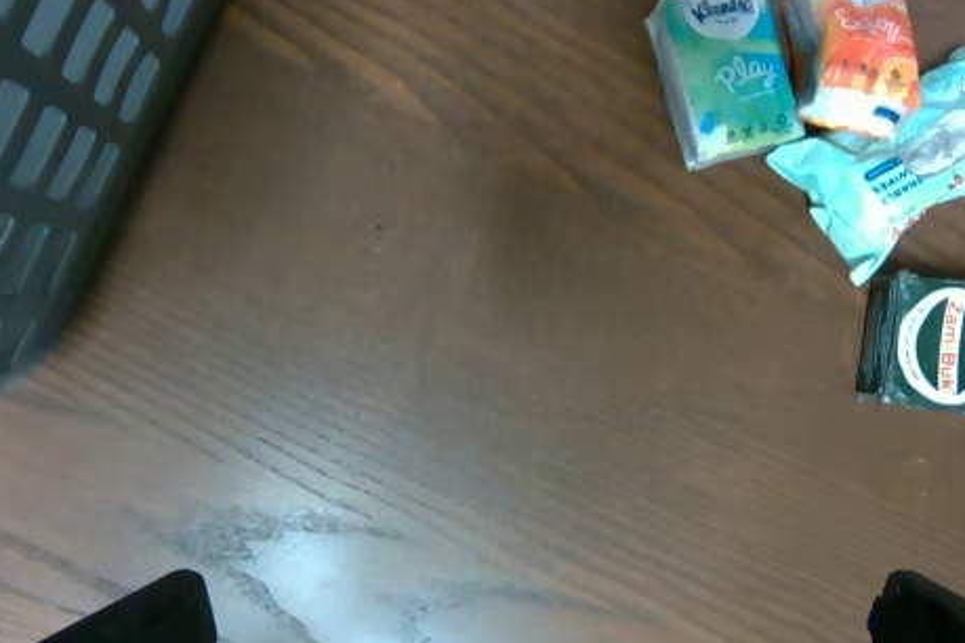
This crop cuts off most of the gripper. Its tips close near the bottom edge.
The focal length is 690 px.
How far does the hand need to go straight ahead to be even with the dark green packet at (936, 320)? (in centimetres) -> 22.9 cm forward.
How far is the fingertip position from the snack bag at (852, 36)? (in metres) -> Something like 0.294 m.
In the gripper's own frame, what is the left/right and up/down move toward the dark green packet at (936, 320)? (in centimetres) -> It's 19.0 cm to the right and 4.8 cm down.
